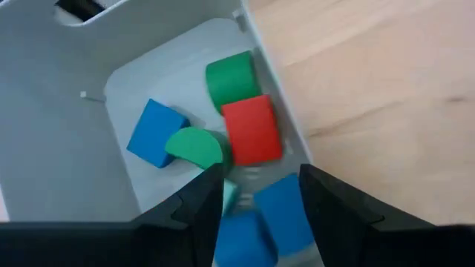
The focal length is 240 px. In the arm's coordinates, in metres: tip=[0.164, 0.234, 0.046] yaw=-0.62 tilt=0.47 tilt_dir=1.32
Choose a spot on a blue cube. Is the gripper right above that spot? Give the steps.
Blue cube: pixel (160, 122)
Spot straight below the gripper: (268, 170)
Error right in the picture ≈ -0.068 m
Error up in the picture ≈ 0.032 m
Picture right, in the arm's axes = (cos(yaw), sin(yaw)) = (cos(-0.62), sin(-0.62)) = (0.814, -0.581)
Picture up, in the arm's axes = (-sin(yaw), cos(yaw)) = (0.581, 0.814)
Move = error right · picture right + error up · picture up = -0.068 · (0.814, -0.581) + 0.032 · (0.581, 0.814) = (-0.037, 0.066) m
Target = tip + move = (0.164, 0.234) + (-0.037, 0.066) = (0.127, 0.300) m
Distance to move = √((-0.037)² + 0.066²) = 0.076 m
Lined up (within 0.02 m)? 0.076 ≥ 0.02, so no
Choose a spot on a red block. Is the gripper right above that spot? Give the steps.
Red block: pixel (249, 118)
Spot straight below the gripper: (268, 170)
Error right in the picture ≈ -0.010 m
Error up in the picture ≈ 0.032 m
Picture right, in the arm's axes = (cos(yaw), sin(yaw)) = (cos(-0.62), sin(-0.62)) = (0.814, -0.581)
Picture up, in the arm's axes = (-sin(yaw), cos(yaw)) = (0.581, 0.814)
Move = error right · picture right + error up · picture up = -0.010 · (0.814, -0.581) + 0.032 · (0.581, 0.814) = (0.010, 0.032) m
Target = tip + move = (0.164, 0.234) + (0.010, 0.032) = (0.174, 0.266) m
Distance to move = √(0.010² + 0.032²) = 0.034 m
Lined up (within 0.02 m)? 0.034 ≥ 0.02, so no
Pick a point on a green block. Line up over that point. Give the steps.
Green block: pixel (231, 80)
Spot straight below the gripper: (268, 170)
Error right in the picture ≈ -0.021 m
Error up in the picture ≈ 0.057 m
Picture right, in the arm's axes = (cos(yaw), sin(yaw)) = (cos(-0.62), sin(-0.62)) = (0.814, -0.581)
Picture up, in the arm's axes = (-sin(yaw), cos(yaw)) = (0.581, 0.814)
Move = error right · picture right + error up · picture up = -0.021 · (0.814, -0.581) + 0.057 · (0.581, 0.814) = (0.016, 0.059) m
Target = tip + move = (0.164, 0.234) + (0.016, 0.059) = (0.180, 0.293) m
Distance to move = √(0.016² + 0.059²) = 0.061 m
Lined up before the move (within 0.02 m)? 0.061 ≥ 0.02, so no
